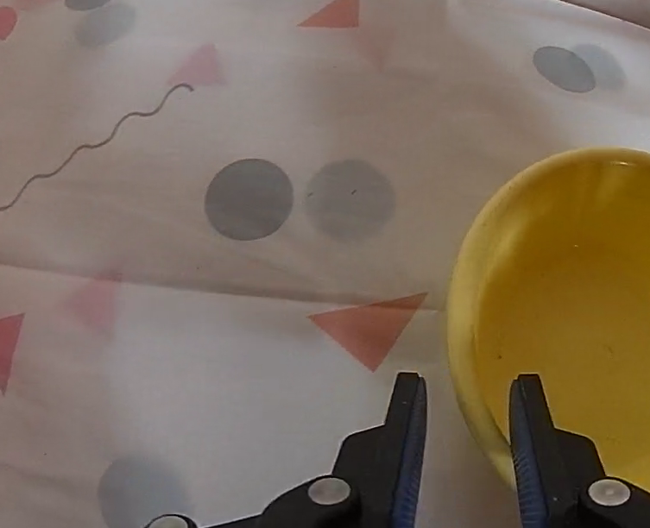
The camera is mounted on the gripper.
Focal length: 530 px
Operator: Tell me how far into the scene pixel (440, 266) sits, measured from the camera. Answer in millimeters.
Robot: It's about 172 millimeters away.
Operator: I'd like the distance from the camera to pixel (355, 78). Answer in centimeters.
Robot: 20.1 centimeters.
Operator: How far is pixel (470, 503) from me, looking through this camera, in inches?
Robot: Roughly 5.6 inches from the viewpoint.
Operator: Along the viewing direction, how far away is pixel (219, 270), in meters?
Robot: 0.170 meters or so.
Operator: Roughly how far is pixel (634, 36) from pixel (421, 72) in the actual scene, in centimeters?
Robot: Looks like 12.6 centimeters.
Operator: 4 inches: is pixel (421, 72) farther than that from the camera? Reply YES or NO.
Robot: YES.
